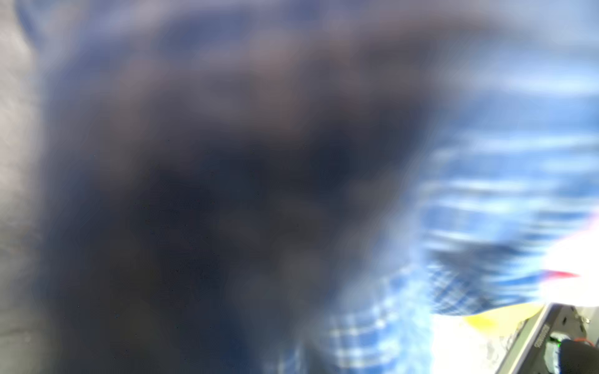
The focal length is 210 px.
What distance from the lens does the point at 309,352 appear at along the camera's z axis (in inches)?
2.53

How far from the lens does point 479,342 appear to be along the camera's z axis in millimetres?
257

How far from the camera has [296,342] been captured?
0.234ft
